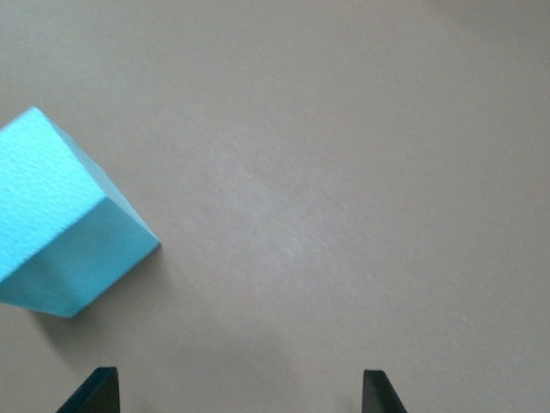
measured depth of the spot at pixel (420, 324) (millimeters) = 195
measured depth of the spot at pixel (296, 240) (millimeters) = 215
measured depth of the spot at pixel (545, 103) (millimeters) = 234
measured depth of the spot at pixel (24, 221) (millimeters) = 161
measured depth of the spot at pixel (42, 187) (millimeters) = 166
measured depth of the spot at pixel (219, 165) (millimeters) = 233
